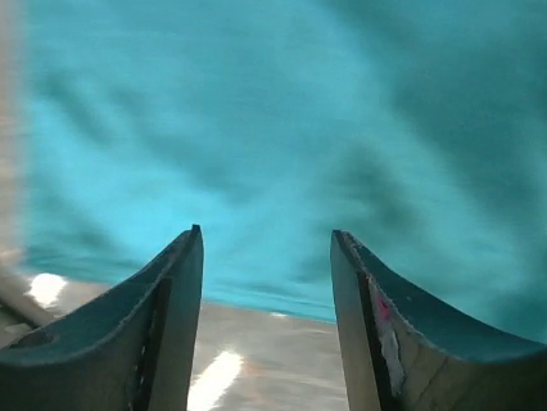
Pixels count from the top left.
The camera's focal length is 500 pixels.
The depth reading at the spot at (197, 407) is 10.2 inches.
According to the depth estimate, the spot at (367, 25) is 7.3 inches from the camera.
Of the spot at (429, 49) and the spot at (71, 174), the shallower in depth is the spot at (429, 49).
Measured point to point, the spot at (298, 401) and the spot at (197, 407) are 2.1 inches apart.
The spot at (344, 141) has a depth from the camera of 7.9 inches.
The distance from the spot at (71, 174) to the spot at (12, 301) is 3.2 inches.
